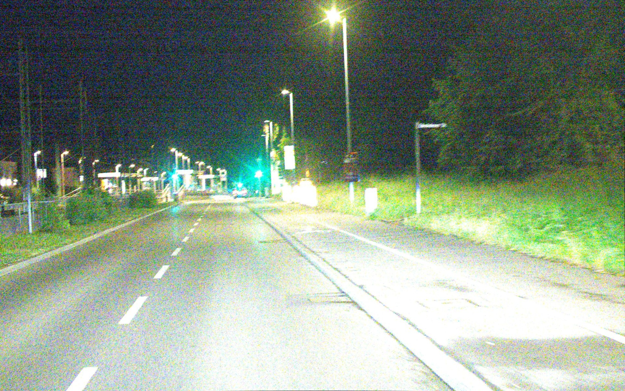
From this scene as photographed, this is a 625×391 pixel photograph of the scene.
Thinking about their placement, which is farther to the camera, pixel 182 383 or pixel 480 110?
pixel 480 110

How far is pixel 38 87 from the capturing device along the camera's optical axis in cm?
3595

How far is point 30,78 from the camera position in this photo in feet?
117

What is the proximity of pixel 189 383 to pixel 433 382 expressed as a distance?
1.93 meters

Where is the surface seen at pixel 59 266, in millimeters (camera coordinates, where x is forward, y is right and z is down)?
(23340, -5255, 1547)

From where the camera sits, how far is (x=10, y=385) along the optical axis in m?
9.13

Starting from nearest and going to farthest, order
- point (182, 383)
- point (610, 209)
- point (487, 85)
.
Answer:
1. point (182, 383)
2. point (610, 209)
3. point (487, 85)

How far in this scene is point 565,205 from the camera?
829 inches

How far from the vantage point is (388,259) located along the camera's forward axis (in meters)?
20.5

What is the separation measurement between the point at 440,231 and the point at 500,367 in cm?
1937

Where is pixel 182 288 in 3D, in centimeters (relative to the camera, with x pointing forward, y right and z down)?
(1748, -201, 151)

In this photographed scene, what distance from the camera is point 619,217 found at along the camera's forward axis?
19.4 m

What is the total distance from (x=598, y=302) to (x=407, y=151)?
6254cm

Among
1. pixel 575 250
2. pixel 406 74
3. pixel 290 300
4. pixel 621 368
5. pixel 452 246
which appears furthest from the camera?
pixel 406 74

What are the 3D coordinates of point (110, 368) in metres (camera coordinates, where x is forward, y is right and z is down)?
(9.73, -1.75, 1.53)

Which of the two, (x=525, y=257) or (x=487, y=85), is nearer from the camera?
(x=525, y=257)

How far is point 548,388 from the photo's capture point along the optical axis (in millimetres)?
7695

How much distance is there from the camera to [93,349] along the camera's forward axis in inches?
434

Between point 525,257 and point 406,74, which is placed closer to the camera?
point 525,257

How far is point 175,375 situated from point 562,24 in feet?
100

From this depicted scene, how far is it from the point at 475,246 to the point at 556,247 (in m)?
4.02

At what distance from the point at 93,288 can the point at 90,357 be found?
7.35m

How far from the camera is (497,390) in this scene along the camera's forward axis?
308 inches
